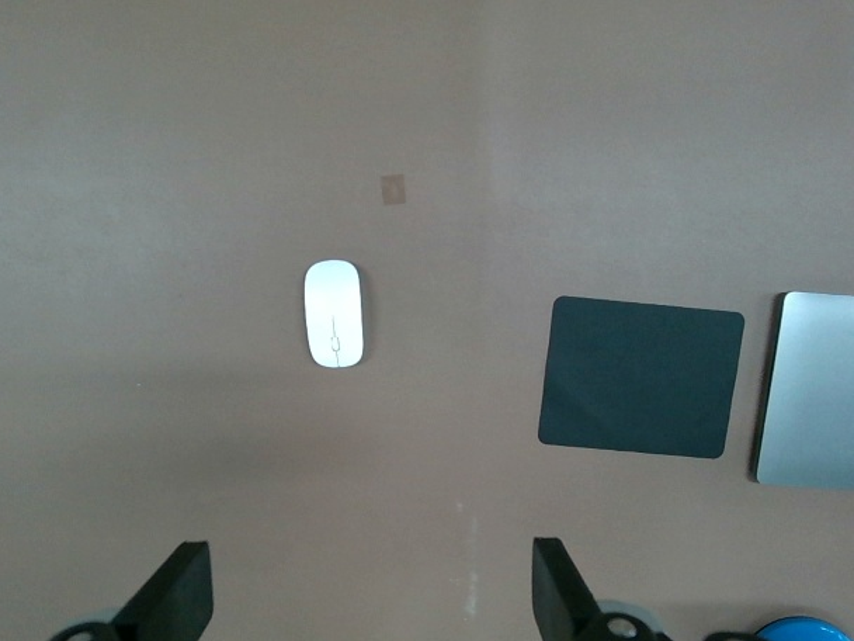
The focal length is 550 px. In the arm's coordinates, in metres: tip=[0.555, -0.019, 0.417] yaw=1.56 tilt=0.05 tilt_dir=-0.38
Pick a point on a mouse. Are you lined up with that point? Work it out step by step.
Mouse: pixel (336, 314)
Going straight down, the gripper lands at: (406, 349)
Offset right in the picture ~ -0.072 m
Offset up in the picture ~ 0.040 m
Picture right, in the arm's axes = (cos(yaw), sin(yaw)) = (cos(1.56), sin(1.56)) = (0.011, 1.000)
Picture up, in the arm's axes = (-sin(yaw), cos(yaw)) = (-1.000, 0.011)
Move = offset right * picture right + offset up * picture up = -0.072 * (0.011, 1.000) + 0.040 * (-1.000, 0.011) = (-0.041, -0.072) m
Target = tip + move = (0.555, -0.019) + (-0.041, -0.072) = (0.514, -0.091) m
Length of the move = sqrt((-0.041)**2 + (-0.072)**2) = 0.083 m
Lined up (within 0.02 m)? 0.083 >= 0.02, so no
